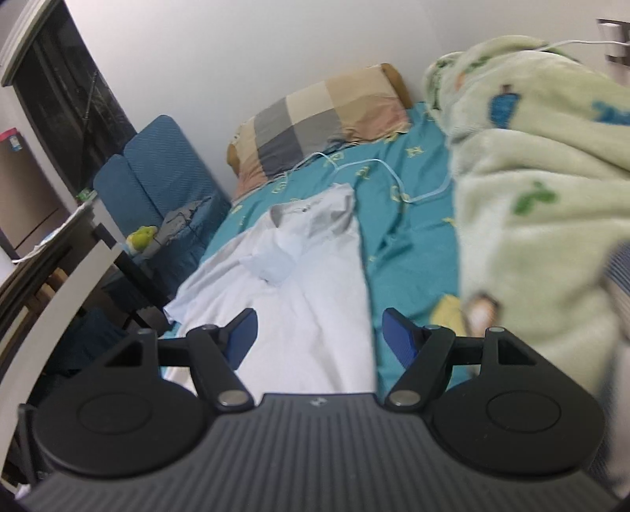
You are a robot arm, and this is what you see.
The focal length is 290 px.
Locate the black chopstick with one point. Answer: Not visible
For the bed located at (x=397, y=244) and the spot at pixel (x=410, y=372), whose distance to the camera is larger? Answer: bed located at (x=397, y=244)
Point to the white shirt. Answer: (x=303, y=275)
